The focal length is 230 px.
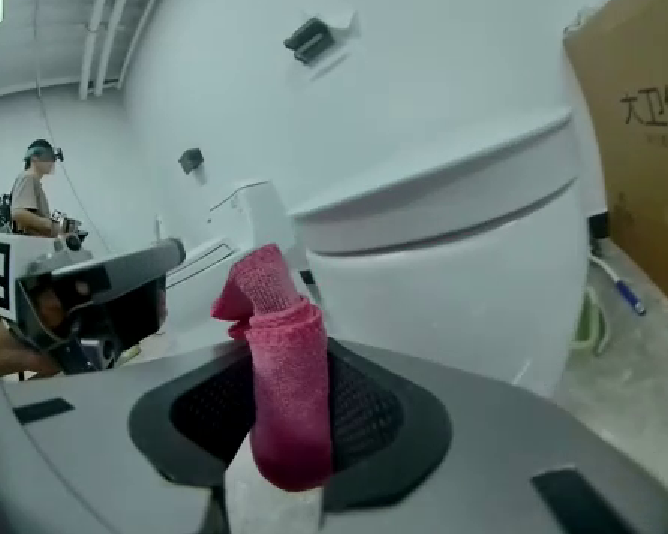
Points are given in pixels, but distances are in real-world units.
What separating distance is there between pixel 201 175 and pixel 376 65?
1.334 metres

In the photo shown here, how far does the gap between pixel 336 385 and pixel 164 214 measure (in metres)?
2.653

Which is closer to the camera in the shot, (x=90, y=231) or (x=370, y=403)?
(x=370, y=403)

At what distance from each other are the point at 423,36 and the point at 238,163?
108.1 centimetres

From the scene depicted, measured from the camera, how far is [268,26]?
655 mm

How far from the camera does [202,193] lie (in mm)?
1446

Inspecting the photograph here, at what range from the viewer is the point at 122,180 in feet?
5.148

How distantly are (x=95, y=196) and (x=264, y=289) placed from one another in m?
2.628

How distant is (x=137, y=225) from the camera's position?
5.620 ft

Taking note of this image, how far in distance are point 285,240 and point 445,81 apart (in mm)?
808

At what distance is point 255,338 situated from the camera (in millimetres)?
89

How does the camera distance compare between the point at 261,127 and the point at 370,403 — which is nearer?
the point at 370,403

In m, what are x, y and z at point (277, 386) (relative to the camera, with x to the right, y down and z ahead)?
(-0.022, 0.052, 0.092)

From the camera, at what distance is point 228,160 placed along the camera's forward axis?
1170mm

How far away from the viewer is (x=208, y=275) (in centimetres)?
66.9

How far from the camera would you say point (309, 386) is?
95mm

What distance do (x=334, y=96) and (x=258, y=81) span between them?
0.434 m

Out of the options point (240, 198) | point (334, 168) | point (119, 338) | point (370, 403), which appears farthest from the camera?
point (334, 168)

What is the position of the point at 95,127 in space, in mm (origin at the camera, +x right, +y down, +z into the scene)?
(-2408, -1358, 1271)

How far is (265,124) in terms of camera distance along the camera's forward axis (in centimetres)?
94.1

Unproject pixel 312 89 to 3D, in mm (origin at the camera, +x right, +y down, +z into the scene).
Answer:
(-66, -725, 762)

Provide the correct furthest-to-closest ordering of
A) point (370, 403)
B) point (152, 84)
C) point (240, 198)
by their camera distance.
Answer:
point (152, 84) > point (240, 198) > point (370, 403)

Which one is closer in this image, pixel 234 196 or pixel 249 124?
pixel 234 196
